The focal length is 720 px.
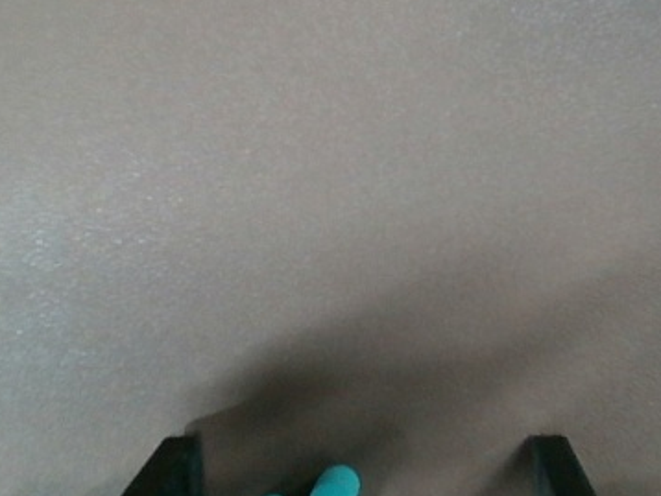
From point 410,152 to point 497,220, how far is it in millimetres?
22

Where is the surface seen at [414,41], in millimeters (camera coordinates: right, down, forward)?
(17, -41, 137)

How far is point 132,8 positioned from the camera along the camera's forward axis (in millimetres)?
145

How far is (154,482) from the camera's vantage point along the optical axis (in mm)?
139

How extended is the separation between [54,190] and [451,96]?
0.276ft

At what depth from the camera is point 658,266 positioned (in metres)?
0.136

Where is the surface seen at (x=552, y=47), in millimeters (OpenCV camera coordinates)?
(43, -39, 132)

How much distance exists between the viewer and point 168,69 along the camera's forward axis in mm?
146

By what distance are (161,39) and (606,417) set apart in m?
0.119

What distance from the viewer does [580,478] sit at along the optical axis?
0.129 meters

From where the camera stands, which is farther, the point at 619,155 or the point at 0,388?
the point at 0,388

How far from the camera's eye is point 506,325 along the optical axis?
14.4cm

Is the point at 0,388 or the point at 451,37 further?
the point at 0,388

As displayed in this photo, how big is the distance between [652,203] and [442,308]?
4.7cm

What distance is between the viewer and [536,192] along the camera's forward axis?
0.453 ft

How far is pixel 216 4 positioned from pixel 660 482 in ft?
0.436

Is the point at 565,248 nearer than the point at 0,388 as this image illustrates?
Yes

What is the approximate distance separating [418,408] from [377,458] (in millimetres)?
14

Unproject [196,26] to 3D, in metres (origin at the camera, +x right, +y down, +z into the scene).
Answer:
(-0.026, -0.044, 0.143)

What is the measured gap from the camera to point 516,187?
0.138 m

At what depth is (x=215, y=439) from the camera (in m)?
0.159
